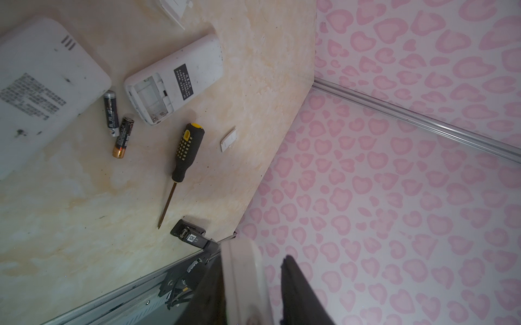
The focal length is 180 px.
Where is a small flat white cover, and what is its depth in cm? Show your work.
Pixel: (228, 139)
Edges: (220, 148), (236, 130)
Size in pixels = sqrt((236 - 220)^2 + (148 - 130)^2) = 24 px
Real size: about 5.3 cm
Distance from the camera = focal length * real size / size in pixels = 180 * 5.3 / 24 = 39.8 cm
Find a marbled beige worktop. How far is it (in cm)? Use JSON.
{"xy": [84, 225], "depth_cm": 21.3}
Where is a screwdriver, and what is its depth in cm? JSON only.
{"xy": [186, 152], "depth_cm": 27.1}
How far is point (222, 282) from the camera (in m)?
0.077
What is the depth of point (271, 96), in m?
0.487
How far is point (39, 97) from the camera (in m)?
0.129
